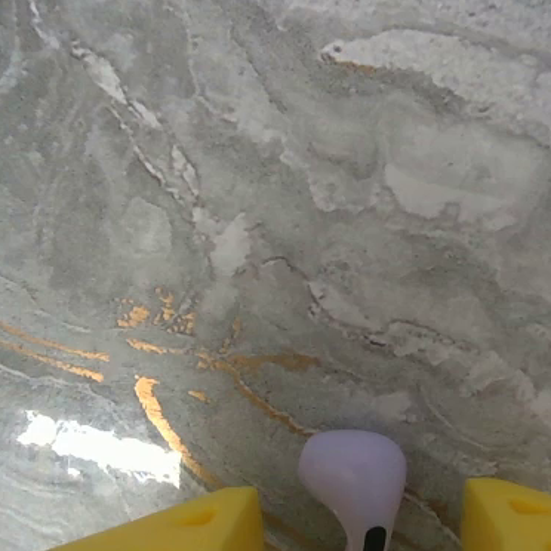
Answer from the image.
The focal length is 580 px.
What's the planar correction from the current tool axis to the loose earbud at (353, 495) (cm)?
Left: 0.1 cm; up: 0.9 cm.
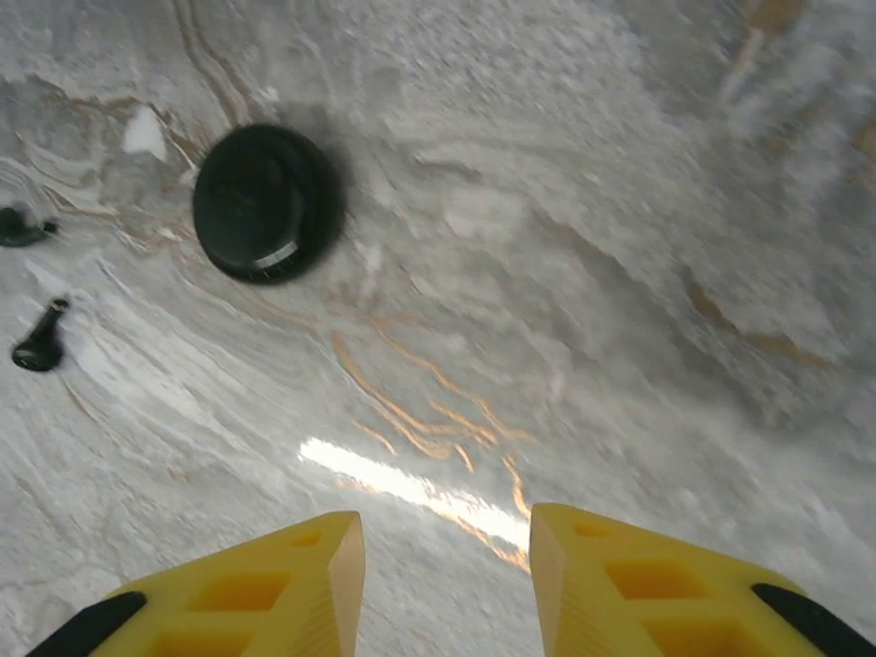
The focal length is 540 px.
What's the planar correction from the current tool axis to the earbuds at (15, 226) (cm)?
Left: 17.7 cm; up: 1.5 cm.
